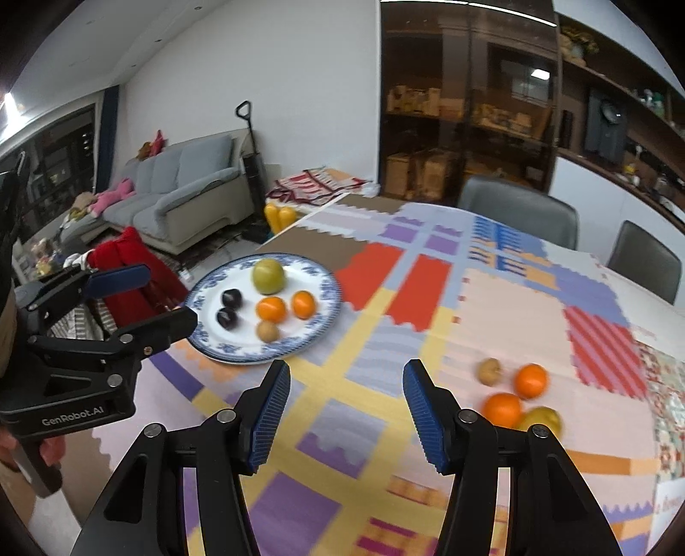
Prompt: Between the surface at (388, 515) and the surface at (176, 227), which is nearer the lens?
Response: The surface at (388, 515)

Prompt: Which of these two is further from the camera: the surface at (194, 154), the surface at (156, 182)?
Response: The surface at (156, 182)

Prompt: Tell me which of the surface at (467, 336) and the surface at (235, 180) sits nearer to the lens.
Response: The surface at (467, 336)

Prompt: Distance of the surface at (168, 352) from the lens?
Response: Roughly 0.27 m

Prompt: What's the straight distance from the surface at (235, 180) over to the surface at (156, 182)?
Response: Roughly 1.43 m

